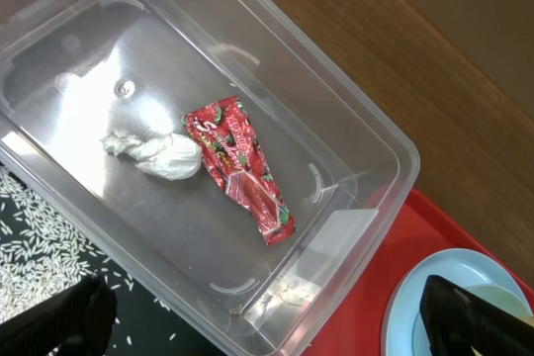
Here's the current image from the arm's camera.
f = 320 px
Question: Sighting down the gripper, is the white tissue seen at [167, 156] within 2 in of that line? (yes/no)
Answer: no

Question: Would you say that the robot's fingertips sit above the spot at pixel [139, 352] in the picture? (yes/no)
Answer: yes

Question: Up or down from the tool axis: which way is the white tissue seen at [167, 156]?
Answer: down

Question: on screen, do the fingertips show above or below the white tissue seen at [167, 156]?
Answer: below

